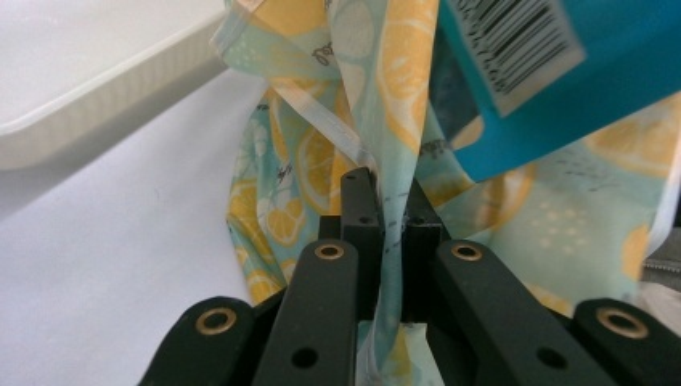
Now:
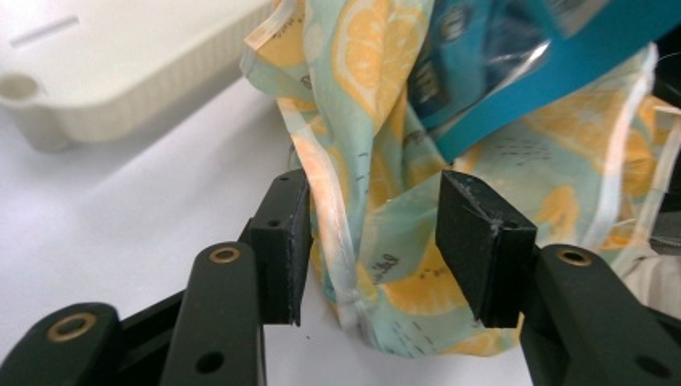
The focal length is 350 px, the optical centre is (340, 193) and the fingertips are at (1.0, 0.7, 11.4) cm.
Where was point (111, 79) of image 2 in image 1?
[24, 102]
